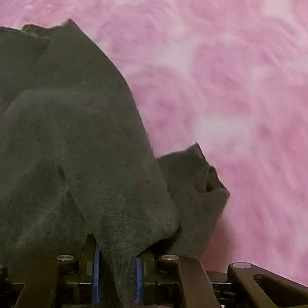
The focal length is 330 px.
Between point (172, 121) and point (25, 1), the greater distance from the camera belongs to point (25, 1).
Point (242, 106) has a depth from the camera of 32 centimetres.
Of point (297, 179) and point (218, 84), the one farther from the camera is point (218, 84).
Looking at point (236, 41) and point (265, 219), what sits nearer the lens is point (265, 219).
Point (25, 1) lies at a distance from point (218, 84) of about 46 centimetres.
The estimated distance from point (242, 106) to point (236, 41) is 9 centimetres.
